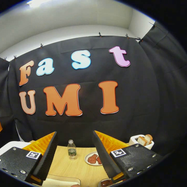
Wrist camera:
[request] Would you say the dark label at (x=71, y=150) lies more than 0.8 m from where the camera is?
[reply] No
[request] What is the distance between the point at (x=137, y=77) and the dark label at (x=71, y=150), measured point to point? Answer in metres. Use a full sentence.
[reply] The estimated distance from the dark label at (x=71, y=150) to the point at (x=137, y=77) is 0.891 m.
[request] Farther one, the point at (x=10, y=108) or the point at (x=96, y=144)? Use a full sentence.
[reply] For the point at (x=10, y=108) versus the point at (x=96, y=144), the deeper object is the point at (x=10, y=108).
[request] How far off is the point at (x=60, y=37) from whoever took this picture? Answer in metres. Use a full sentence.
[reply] The point at (x=60, y=37) sits 0.907 m from the camera.
